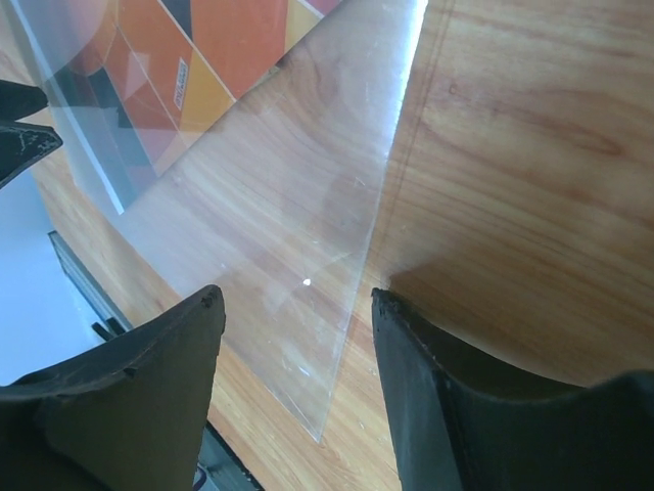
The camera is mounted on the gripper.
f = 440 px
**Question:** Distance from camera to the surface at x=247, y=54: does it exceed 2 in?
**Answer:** yes

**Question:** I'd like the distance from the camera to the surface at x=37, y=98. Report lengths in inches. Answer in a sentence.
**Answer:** The distance between the lens and the surface at x=37, y=98 is 13.0 in.

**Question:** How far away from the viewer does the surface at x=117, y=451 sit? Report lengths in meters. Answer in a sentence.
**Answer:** The surface at x=117, y=451 lies at roughly 0.072 m from the camera.

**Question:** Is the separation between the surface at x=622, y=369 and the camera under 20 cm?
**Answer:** yes

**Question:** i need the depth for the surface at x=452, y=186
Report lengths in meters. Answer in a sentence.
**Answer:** In this image, the depth of the surface at x=452, y=186 is roughly 0.112 m.

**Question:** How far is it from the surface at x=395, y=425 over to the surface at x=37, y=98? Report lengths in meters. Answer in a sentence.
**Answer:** The segment joining the surface at x=395, y=425 and the surface at x=37, y=98 has a length of 0.359 m.

